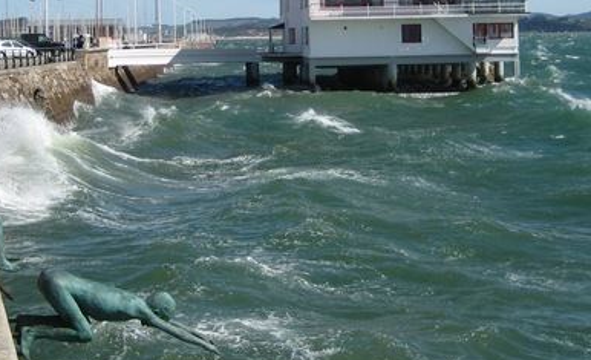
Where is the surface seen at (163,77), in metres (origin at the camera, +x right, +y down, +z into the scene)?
(-9.63, -7.45, 77.61)

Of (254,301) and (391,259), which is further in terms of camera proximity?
(391,259)

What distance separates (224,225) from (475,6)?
35.3 meters

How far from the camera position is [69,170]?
22.1 m

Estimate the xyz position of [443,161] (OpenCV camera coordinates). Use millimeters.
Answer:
(3670, -464, 26872)

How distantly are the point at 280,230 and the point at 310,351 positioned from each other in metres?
6.36

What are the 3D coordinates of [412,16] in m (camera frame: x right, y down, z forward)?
(5.46, -7.64, 49.94)

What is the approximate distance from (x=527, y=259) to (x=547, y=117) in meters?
23.7

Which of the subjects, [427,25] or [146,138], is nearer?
[146,138]

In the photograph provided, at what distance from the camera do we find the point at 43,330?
7528mm

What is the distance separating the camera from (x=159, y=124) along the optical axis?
3620 centimetres

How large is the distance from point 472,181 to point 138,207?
26.3ft

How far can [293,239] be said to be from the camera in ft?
52.9

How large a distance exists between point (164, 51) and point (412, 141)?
2911 centimetres

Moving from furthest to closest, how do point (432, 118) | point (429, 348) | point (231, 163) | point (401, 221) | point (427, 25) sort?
point (427, 25) → point (432, 118) → point (231, 163) → point (401, 221) → point (429, 348)

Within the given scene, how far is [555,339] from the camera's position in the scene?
11.8 m

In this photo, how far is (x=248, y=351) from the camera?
1045 centimetres

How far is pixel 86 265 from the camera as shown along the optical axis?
13882 mm

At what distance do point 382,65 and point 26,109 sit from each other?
23.8 meters

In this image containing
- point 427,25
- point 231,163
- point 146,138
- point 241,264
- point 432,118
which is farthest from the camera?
point 427,25

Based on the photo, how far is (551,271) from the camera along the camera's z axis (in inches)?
591

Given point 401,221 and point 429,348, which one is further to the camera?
point 401,221

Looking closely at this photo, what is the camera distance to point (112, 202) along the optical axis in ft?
64.3
